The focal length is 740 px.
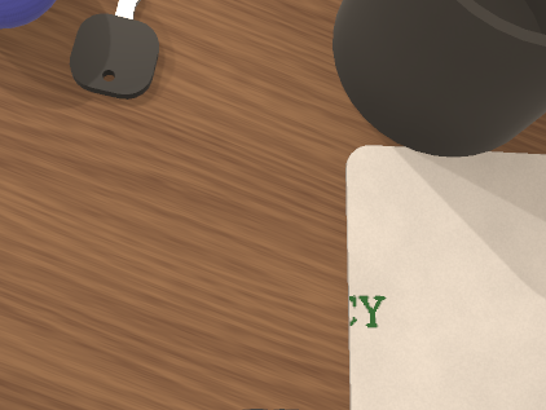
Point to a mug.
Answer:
(474, 58)

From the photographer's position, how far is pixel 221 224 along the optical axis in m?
0.232

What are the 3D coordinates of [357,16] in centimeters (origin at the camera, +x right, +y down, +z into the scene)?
(2.5, -5.6, 22.2)

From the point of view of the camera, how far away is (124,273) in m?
0.223

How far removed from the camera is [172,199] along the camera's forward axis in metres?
0.232

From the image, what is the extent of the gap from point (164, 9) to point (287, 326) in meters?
0.112

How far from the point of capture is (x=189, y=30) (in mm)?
248

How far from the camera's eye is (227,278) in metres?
0.227

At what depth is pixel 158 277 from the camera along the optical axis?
0.737 ft

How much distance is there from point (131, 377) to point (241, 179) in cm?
7.0

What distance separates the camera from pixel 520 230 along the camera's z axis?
24.4cm

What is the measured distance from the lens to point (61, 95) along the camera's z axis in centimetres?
23.6

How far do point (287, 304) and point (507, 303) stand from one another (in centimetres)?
7.1

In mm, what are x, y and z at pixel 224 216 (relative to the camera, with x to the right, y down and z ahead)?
(-15, 4, 233)

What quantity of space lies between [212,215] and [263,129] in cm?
3.3

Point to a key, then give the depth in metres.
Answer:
[118,40], 0.239 metres
